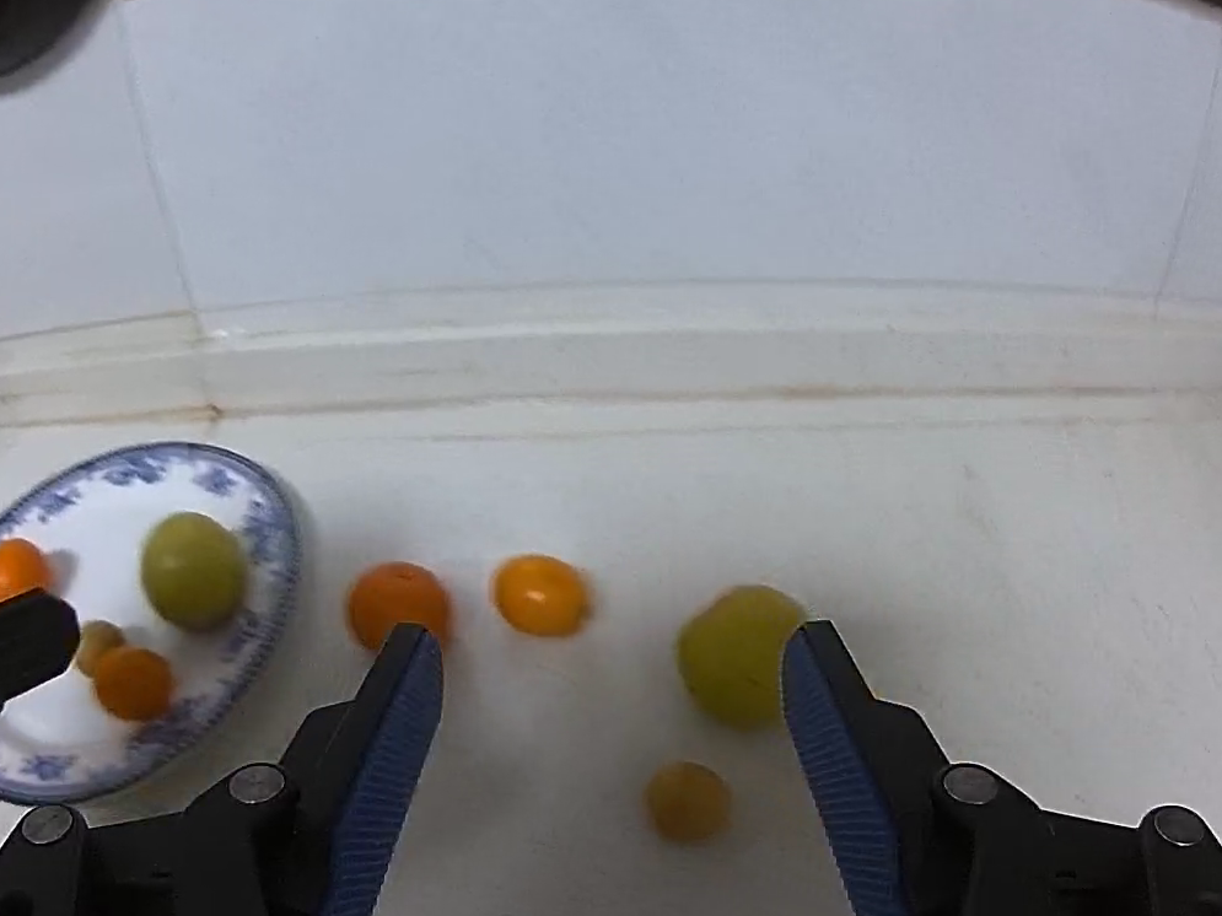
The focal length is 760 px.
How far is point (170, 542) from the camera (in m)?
0.263
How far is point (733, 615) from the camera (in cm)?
23.4
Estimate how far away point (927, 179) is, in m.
0.334
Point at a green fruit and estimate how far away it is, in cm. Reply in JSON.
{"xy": [192, 571], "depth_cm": 26.2}
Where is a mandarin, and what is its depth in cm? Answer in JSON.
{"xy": [540, 594], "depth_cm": 26.7}
